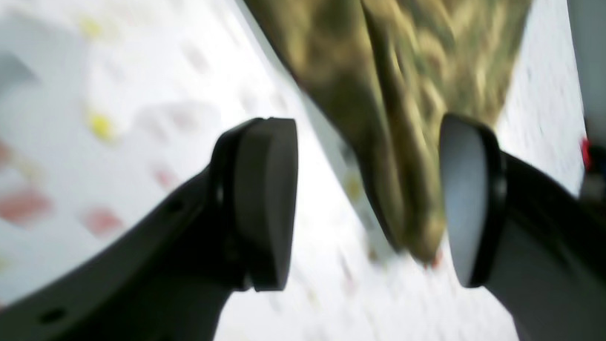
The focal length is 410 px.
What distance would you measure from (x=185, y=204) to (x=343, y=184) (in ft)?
0.543

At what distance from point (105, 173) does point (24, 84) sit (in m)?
0.037

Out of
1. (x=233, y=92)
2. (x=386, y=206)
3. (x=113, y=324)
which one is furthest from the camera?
(x=386, y=206)

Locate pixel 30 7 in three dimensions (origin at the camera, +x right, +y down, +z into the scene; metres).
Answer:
(-0.086, -0.052, 0.141)

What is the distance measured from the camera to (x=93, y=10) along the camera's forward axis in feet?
0.501

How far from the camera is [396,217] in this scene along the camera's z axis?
0.881ft

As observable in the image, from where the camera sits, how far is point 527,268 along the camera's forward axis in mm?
71

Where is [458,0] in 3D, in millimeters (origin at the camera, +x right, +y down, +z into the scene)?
(127, -140, 314)

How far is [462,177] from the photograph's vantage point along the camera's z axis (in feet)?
0.301

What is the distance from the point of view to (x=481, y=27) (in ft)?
1.122

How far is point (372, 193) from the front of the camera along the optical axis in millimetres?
259

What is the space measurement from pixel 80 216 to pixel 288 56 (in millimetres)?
112

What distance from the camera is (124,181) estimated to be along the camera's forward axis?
0.164 m

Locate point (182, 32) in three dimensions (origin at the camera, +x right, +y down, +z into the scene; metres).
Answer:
(-0.048, -0.057, 0.174)

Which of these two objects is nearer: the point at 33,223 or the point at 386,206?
the point at 33,223

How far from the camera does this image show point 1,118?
0.458ft

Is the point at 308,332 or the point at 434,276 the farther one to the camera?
the point at 434,276

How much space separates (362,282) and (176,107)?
158 mm

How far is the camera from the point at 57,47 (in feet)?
0.483

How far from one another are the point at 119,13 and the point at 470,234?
145 mm

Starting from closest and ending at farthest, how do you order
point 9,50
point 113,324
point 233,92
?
point 113,324 < point 9,50 < point 233,92

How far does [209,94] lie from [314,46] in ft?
0.214

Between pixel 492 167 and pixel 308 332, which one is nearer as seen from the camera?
pixel 492 167
